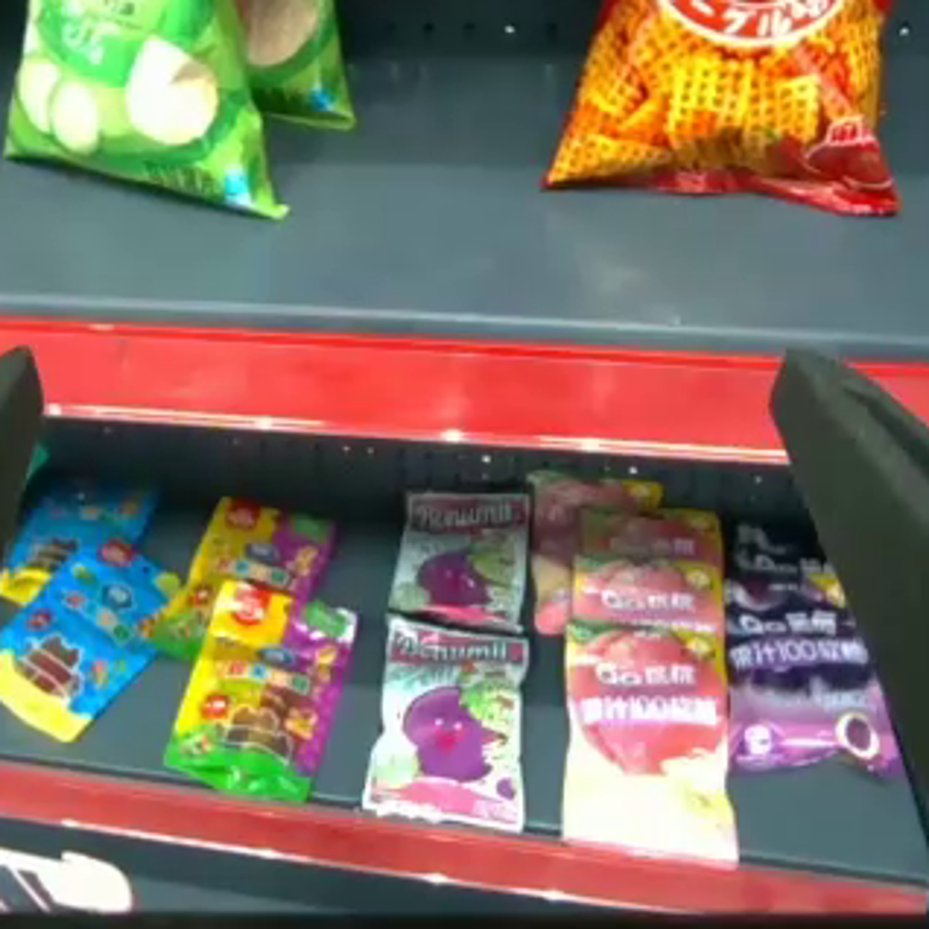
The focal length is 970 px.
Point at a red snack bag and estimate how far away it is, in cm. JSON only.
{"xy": [728, 97], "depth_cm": 39.8}
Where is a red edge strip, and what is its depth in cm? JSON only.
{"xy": [1, 787], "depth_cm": 68.8}
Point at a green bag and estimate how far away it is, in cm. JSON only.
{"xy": [130, 100], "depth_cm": 42.0}
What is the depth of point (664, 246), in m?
0.405
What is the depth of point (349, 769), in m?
0.661
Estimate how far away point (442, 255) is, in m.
0.404
